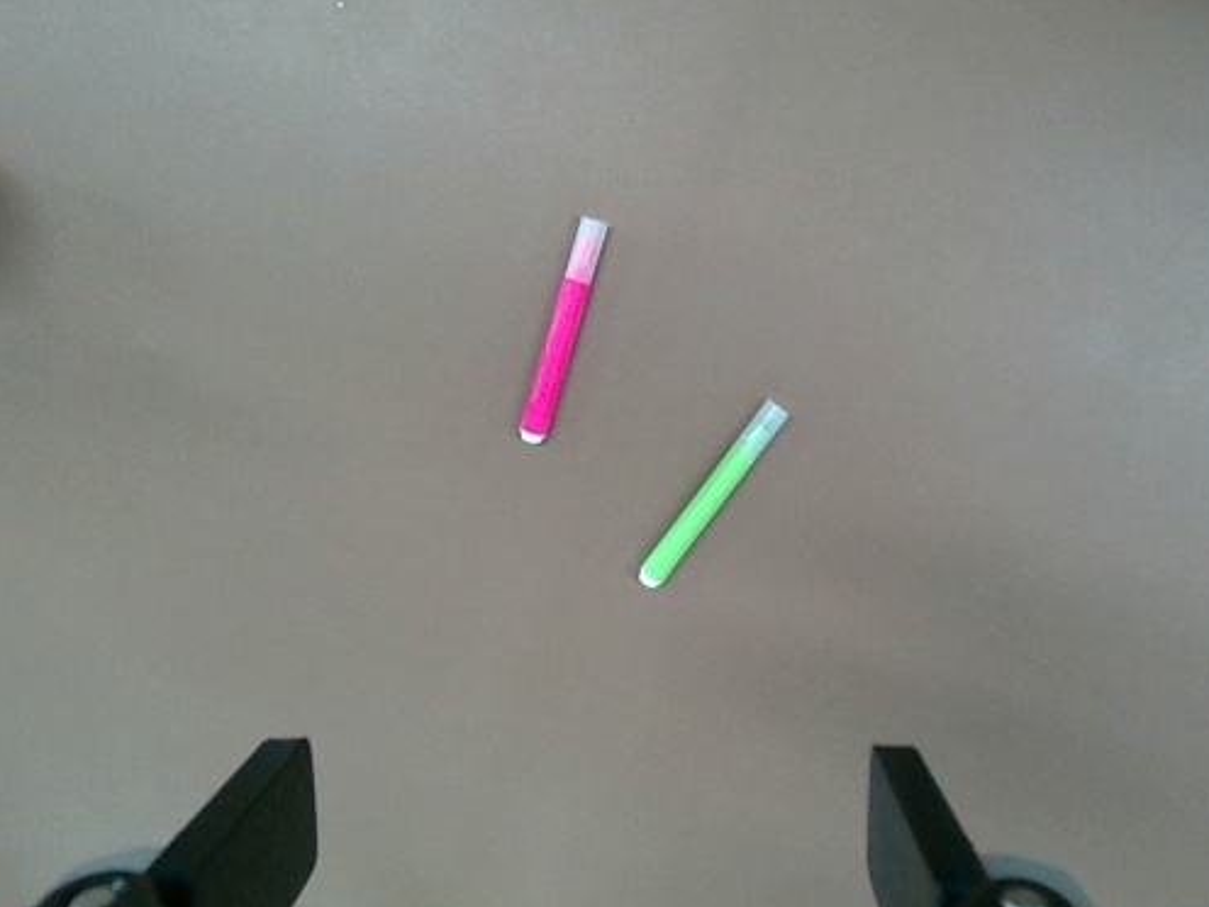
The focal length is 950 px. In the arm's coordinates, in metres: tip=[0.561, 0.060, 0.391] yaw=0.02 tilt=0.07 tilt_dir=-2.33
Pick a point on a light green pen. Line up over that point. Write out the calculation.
Light green pen: at (769, 420)
Spot straight below the gripper: (669, 418)
Offset right in the picture: about 0.058 m
Offset up in the picture: about 0.000 m
Picture right, in the arm's axes = (cos(yaw), sin(yaw)) = (cos(0.02), sin(0.02)) = (1.000, 0.020)
Picture up, in the arm's axes = (-sin(yaw), cos(yaw)) = (-0.020, 1.000)
Move = offset right * picture right + offset up * picture up = 0.058 * (1.000, 0.020) + 0.000 * (-0.020, 1.000) = (0.058, 0.001) m
Target = tip + move = (0.561, 0.060) + (0.058, 0.001) = (0.619, 0.061) m
Distance to move = sqrt(0.058^2 + 0.001^2) = 0.058 m
Lined up already (within 0.02 m)? 0.058 >= 0.02, so no
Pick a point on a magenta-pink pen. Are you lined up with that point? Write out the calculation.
Magenta-pink pen: at (542, 403)
Spot straight below the gripper: (669, 418)
Offset right in the picture: about -0.073 m
Offset up in the picture: about 0.010 m
Picture right, in the arm's axes = (cos(yaw), sin(yaw)) = (cos(0.02), sin(0.02)) = (1.000, 0.020)
Picture up, in the arm's axes = (-sin(yaw), cos(yaw)) = (-0.020, 1.000)
Move = offset right * picture right + offset up * picture up = -0.073 * (1.000, 0.020) + 0.010 * (-0.020, 1.000) = (-0.073, 0.009) m
Target = tip + move = (0.561, 0.060) + (-0.073, 0.009) = (0.488, 0.069) m
Distance to move = sqrt((-0.073)^2 + 0.009^2) = 0.074 m
Lined up (within 0.02 m)? 0.074 >= 0.02, so no
